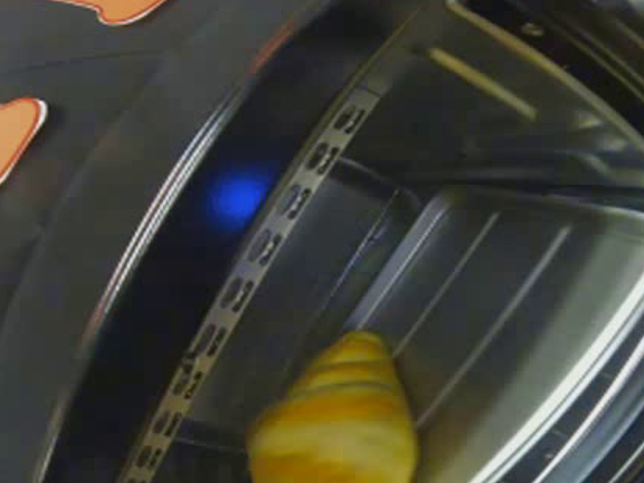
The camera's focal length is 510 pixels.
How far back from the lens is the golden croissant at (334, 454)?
16.3 cm from the camera.
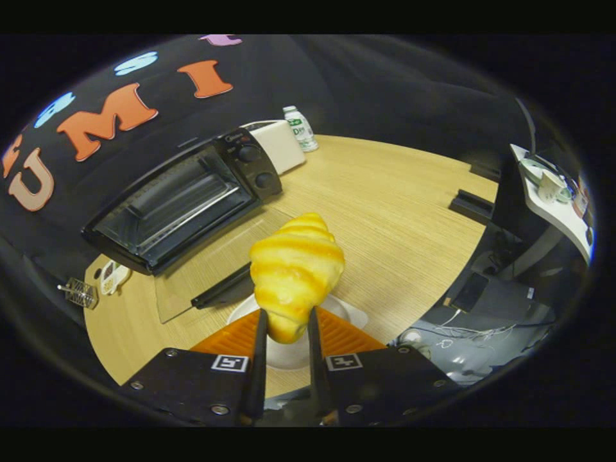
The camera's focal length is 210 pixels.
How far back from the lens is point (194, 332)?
24.4 cm from the camera.
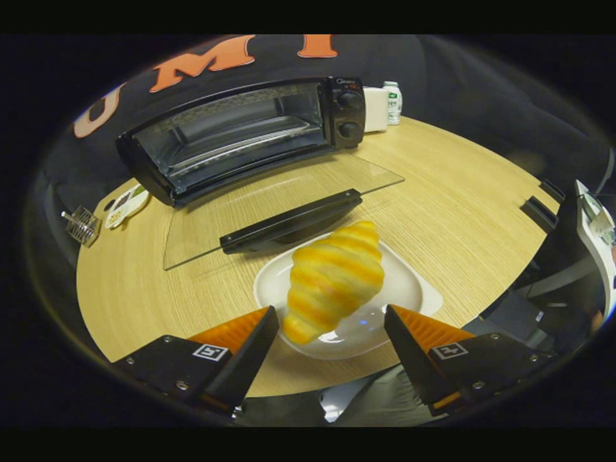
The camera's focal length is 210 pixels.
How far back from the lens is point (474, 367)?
4.4 cm from the camera.
